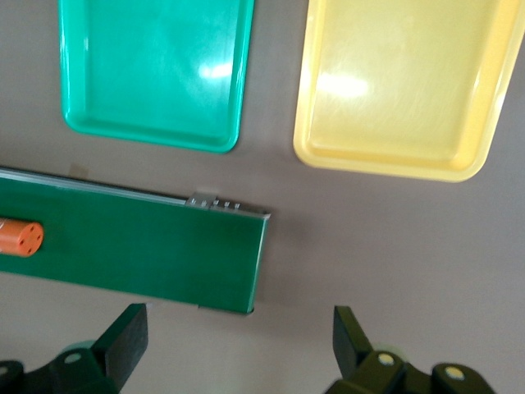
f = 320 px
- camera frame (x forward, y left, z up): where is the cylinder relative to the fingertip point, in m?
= (0.251, 0.311, 0.008)
